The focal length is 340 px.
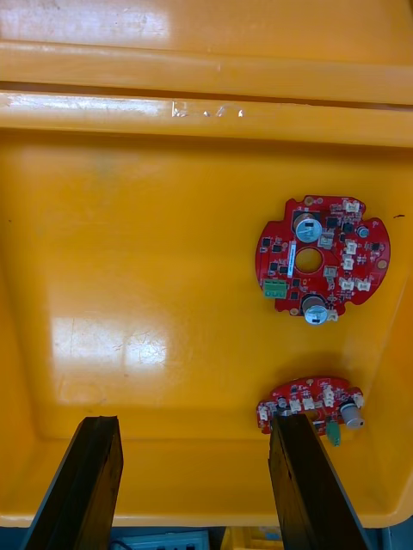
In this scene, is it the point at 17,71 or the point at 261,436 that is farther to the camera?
the point at 261,436

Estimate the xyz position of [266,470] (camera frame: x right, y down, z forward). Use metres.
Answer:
(0.061, 0.184, 0.302)

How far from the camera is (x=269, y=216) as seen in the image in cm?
23.3

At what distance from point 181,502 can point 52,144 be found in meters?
0.293

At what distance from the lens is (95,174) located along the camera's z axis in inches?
8.65

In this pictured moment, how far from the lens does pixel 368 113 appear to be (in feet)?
0.490

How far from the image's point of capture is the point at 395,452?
268mm

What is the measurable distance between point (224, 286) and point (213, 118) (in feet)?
0.436

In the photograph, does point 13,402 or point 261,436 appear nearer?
point 13,402

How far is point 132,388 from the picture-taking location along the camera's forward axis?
0.292 metres

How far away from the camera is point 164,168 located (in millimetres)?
219

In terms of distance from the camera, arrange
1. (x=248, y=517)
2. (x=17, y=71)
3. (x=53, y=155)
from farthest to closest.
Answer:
(x=248, y=517) → (x=53, y=155) → (x=17, y=71)

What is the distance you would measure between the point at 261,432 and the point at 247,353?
9.4cm

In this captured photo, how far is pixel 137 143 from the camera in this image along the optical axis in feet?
0.697

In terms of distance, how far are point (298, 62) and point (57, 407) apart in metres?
0.313

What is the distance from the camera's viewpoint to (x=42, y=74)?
0.460 ft

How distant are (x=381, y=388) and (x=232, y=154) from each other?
0.231 m

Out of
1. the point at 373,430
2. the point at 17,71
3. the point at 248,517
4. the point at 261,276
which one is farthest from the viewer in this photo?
the point at 373,430

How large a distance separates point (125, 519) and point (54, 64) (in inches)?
12.49

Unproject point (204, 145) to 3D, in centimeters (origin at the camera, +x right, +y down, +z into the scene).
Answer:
(0.4, -7.7, 21.4)

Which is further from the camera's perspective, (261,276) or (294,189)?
(261,276)

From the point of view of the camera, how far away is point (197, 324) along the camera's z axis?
267 millimetres

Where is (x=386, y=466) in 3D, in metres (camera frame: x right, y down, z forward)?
(0.157, 0.167, 0.279)
